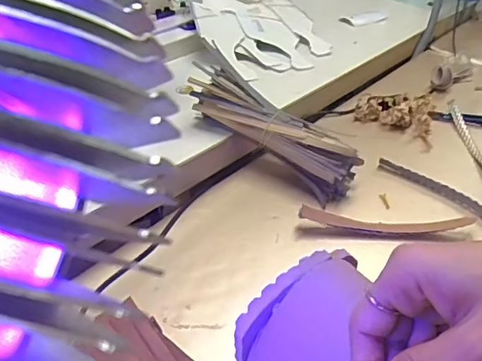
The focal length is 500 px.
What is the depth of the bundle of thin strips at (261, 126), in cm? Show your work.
Opposite edges: (188, 81), (351, 185)
True span ~ 23.0 cm
Apparent span = sqrt((351 - 188)**2 + (185 - 81)**2) = 193 px
Distance = focal length * true span / apparent span = 500 * 23.0 / 193 = 59.6 cm
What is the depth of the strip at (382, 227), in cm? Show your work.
Opposite edges: (297, 215), (465, 227)
True span ~ 17.7 cm
Apparent span = sqrt((465 - 297)**2 + (227 - 215)**2) = 168 px
Distance = focal length * true span / apparent span = 500 * 17.7 / 168 = 52.7 cm
